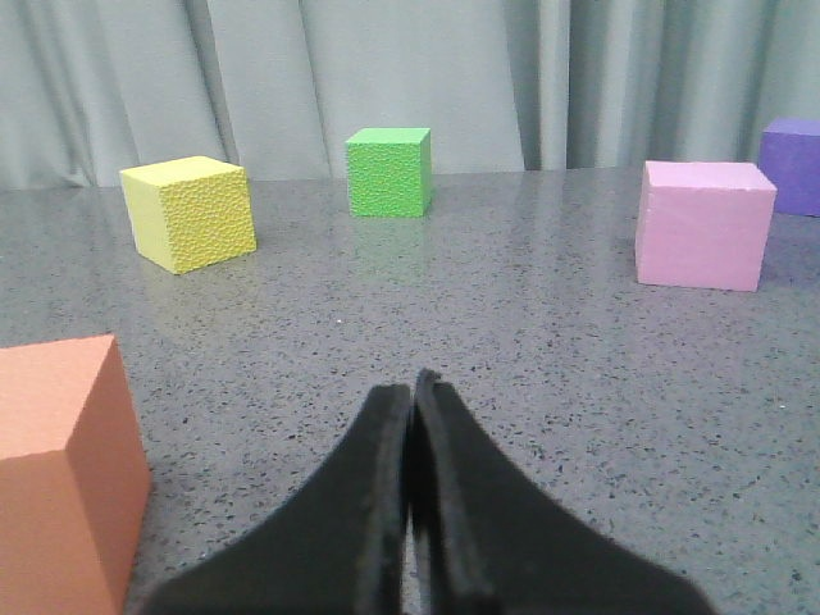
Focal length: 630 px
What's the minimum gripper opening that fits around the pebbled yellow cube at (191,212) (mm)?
Around 83 mm, I'd say.
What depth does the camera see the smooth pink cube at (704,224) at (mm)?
The depth is 347 mm.
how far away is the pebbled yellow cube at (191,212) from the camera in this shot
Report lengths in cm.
It's 40.5 cm away.
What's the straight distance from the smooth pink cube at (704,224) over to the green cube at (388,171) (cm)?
Just about 23.6 cm.
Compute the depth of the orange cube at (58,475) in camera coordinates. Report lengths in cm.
Around 15.4 cm.
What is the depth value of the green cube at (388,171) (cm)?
Maybe 49.2 cm.
